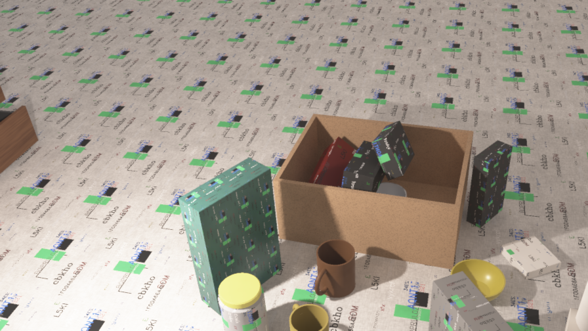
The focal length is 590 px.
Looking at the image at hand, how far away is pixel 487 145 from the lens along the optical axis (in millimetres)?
1659

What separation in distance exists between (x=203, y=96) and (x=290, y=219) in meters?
0.81

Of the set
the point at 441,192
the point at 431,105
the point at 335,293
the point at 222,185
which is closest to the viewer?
the point at 222,185

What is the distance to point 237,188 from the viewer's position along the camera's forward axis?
111.4cm

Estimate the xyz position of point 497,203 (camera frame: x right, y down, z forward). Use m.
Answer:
(0.480, 0.090, 1.395)

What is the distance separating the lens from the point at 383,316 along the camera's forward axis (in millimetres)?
1188

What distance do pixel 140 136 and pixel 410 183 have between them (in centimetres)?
84.3

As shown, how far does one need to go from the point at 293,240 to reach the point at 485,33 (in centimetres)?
134.7

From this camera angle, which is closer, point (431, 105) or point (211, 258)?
point (211, 258)

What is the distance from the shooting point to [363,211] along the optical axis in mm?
1270

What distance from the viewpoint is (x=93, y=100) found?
81.08 inches

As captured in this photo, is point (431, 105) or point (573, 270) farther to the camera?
point (431, 105)

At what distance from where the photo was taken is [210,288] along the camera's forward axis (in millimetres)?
1187

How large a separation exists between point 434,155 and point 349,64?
0.77 meters

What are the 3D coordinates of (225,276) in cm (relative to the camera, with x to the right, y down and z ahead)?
(-13.7, 22.1, 118.3)

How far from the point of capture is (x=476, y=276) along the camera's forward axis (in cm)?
124.5

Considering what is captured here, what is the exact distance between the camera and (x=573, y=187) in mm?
1480

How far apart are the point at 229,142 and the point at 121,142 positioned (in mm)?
339

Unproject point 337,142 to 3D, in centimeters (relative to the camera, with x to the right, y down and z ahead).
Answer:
(11.0, -5.7, 149.0)

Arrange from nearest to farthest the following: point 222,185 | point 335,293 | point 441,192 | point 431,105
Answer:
point 222,185 < point 335,293 < point 441,192 < point 431,105

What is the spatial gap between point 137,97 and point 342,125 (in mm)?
868

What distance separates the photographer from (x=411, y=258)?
51.18 inches

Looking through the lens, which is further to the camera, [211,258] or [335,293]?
[335,293]
